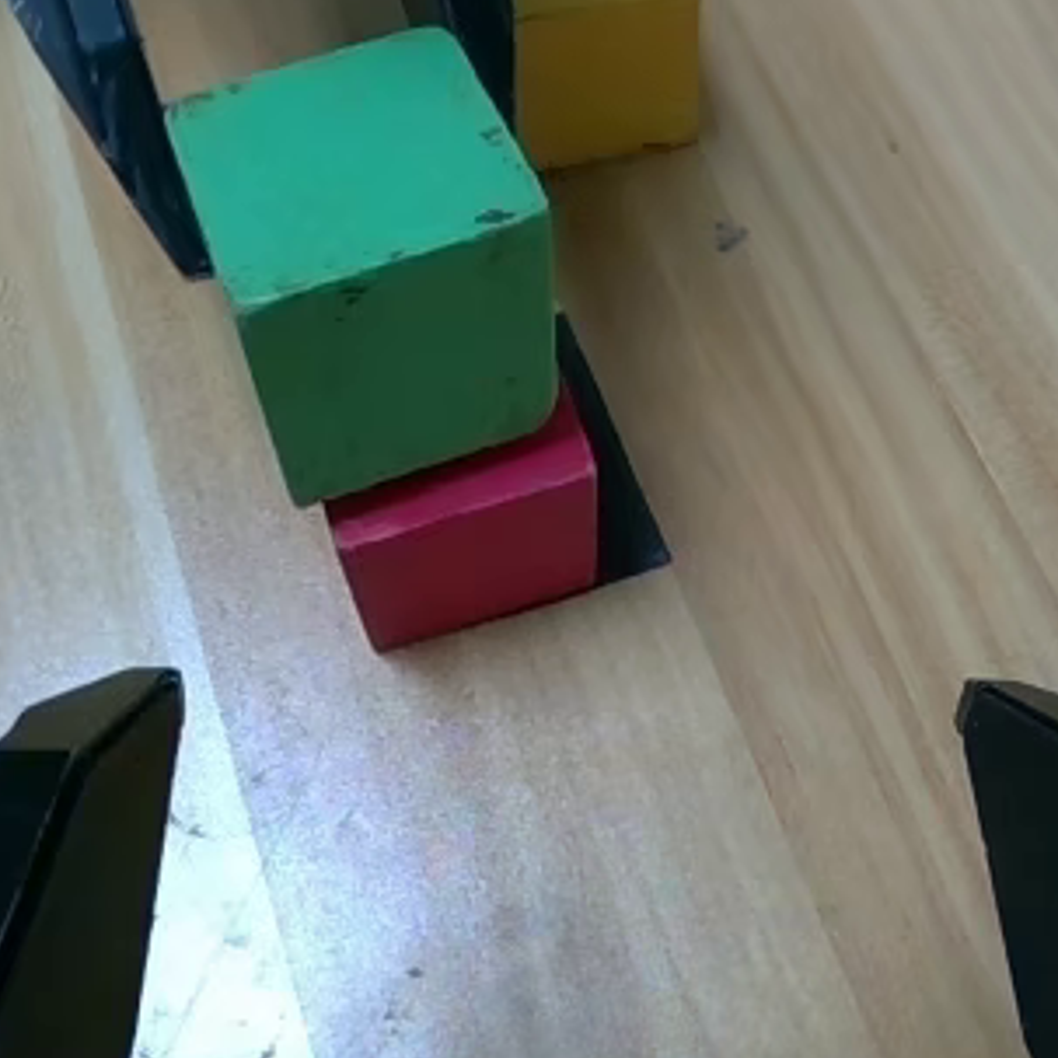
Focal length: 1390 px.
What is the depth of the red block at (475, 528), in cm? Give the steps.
Actual span ≈ 4.0 cm
Edge pixels: (347, 580), (596, 480)
Apparent span = √((596 − 347)² + (580 − 480)²) = 268 px
Depth = focal length × actual span / apparent span = 1390 × 4.0 / 268 = 20.7 cm
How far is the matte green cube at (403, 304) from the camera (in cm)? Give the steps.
Actual span ≈ 5.5 cm
Edge pixels: (322, 58), (453, 456)
Apparent span = √((453 − 322)² + (456 − 58)²) = 419 px
Depth = focal length × actual span / apparent span = 1390 × 5.5 / 419 = 18.2 cm
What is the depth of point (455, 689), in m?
0.230
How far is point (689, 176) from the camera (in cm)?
26.9
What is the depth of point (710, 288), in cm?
25.8
